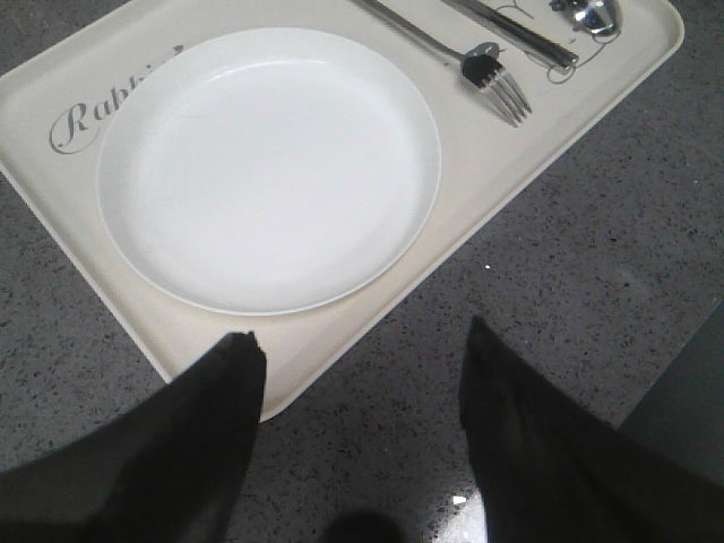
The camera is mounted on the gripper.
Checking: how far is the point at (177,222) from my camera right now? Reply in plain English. The point at (177,222) lies at roughly 30.2 cm from the camera.
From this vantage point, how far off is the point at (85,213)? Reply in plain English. The z-distance from the camera to the point at (85,213) is 30.7 cm.
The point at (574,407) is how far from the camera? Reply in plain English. Measured from the camera, the point at (574,407) is 8.5 cm away.
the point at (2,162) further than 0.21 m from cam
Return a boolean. True
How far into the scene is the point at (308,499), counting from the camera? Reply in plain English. The distance between the lens and the point at (308,499) is 24.6 cm.
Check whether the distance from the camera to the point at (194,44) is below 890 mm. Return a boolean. True
